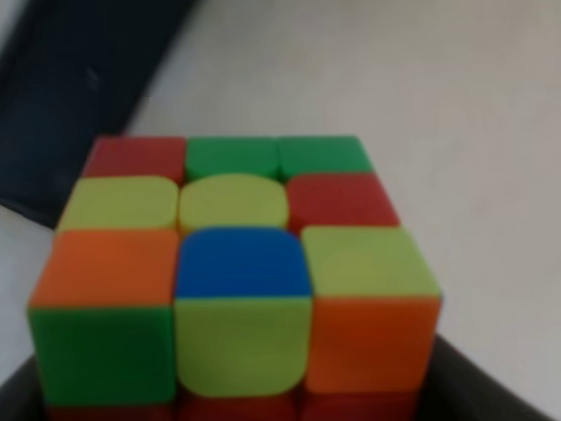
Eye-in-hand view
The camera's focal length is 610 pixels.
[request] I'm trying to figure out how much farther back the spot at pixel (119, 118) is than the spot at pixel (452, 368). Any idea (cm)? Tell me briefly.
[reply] Around 22 cm deeper.
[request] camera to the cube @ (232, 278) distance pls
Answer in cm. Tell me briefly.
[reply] I'd say 8 cm.
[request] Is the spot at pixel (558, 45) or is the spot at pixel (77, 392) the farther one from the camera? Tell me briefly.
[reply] The spot at pixel (558, 45) is further away.
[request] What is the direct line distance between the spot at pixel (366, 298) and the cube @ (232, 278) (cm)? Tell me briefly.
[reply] Roughly 2 cm in a straight line.
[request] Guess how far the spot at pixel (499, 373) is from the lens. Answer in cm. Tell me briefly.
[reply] The depth is 32 cm.
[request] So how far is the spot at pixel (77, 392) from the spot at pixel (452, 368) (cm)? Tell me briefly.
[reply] ~6 cm
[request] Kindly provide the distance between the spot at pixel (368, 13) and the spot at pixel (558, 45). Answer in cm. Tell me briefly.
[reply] It's about 10 cm.
